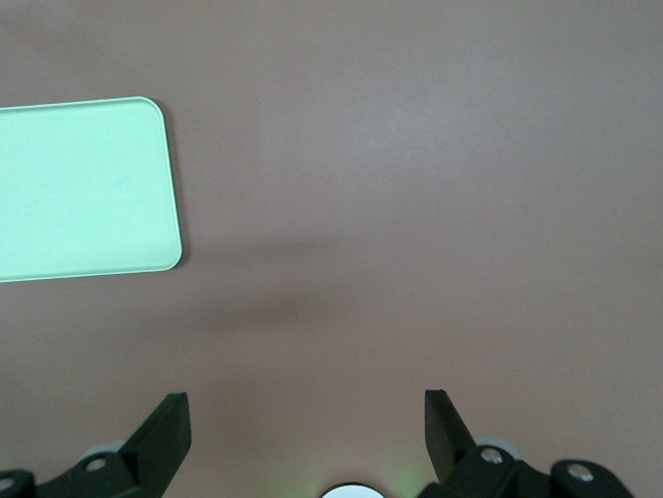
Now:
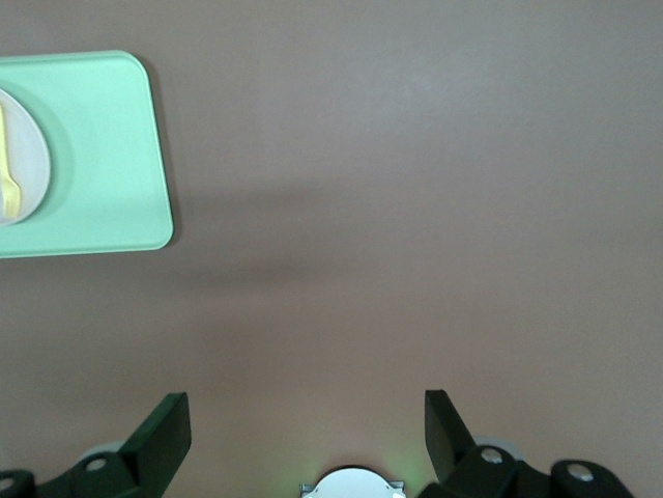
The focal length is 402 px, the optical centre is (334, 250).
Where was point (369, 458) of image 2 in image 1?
[369, 475]
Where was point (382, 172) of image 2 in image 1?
[371, 197]
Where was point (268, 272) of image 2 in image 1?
[269, 291]
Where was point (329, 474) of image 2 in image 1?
[330, 491]
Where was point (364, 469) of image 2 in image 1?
[363, 486]
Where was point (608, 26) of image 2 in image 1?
[561, 68]
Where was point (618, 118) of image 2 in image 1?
[579, 145]
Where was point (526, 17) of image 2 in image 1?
[491, 61]
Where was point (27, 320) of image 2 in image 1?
[42, 341]
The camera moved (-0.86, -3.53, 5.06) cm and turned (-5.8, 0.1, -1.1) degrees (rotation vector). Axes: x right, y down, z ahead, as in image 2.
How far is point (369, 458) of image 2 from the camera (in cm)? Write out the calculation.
Same point in image 1: (369, 475)
Lens distortion: small
Without the rotation = (369, 475) rotated by (5.8, -0.1, 1.1) degrees = (363, 425)
Shift in y = 425 - 458 = -33 px
Pixels from centre = 425 - 250 = 175 px
Depth = (focal length * move down - pixels from centre * move ahead) / shift = (402 * (-3.53) - 175 * 5.06) / (-33) = (-1419.06 - 885.5) / (-33) = -2304.56 / (-33) = 69.8 cm
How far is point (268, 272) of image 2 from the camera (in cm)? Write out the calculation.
Same point in image 1: (269, 291)
Lens distortion: small
Without the rotation = (269, 291) rotated by (5.8, -0.1, 1.1) degrees = (268, 249)
Shift in y = 249 - 272 = -23 px
Pixels from centre = 249 - 250 = -1 px
Depth = (focal length * move down - pixels from centre * move ahead) / shift = (402 * (-3.53) - (-1) * 5.06) / (-23) = (-1419.06 - (-5.06)) / (-23) = -1414 / (-23) = 61.5 cm
